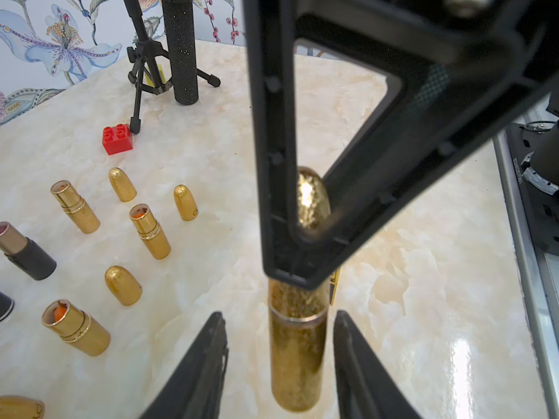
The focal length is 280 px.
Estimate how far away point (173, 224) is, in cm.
29.8
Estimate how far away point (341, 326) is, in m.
0.09
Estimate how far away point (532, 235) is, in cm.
27.7
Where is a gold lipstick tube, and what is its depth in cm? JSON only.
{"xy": [70, 200], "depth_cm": 26.5}
